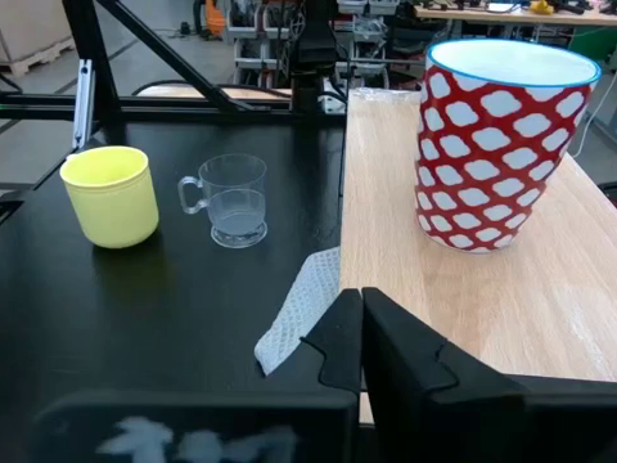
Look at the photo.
distance from camera to the spot at pixel <320, 67>?
From the viewpoint of this photo, the spot at pixel <320, 67> is 70.5 cm away.
Estimate the camera's range to the spot at pixel <156, 369>.
The distance between the camera and the spot at pixel <156, 369> comes out to 35.2 cm.
Checking: how far is the spot at pixel <196, 340> from my camera right now?
Relative to the camera, the spot at pixel <196, 340> sits at a depth of 37.6 cm.
How far is the spot at pixel <309, 269> from me, looking through this camera?
Relative to the camera, the spot at pixel <309, 269> sits at a depth of 43.6 cm.
Find the distance between the spot at pixel <418, 323> and the camera.
The range from the camera to the spot at pixel <418, 323> is 8.1 cm.
Is the gap between the camera and the spot at pixel <108, 30> smaller than 200 cm? Yes or no?
yes
Compute the depth of the spot at pixel <34, 394> in camera coordinates.
The picture puts the spot at pixel <34, 394> at a depth of 33.4 cm.
